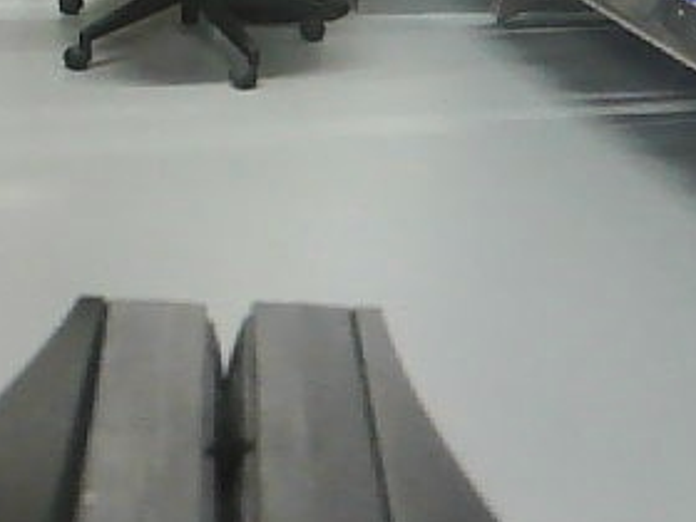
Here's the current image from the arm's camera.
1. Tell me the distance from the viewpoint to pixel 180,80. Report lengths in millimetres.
The camera is 2608 mm from pixel 180,80.
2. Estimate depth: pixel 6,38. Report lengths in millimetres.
Its depth is about 2749 mm.
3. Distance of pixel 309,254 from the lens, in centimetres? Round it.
That's 199 cm.
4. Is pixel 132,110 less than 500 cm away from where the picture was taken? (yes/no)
Yes.
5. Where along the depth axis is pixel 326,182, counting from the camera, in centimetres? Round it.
Estimated at 223 cm.
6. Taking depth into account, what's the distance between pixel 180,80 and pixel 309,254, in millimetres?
Roughly 781 mm in a straight line.
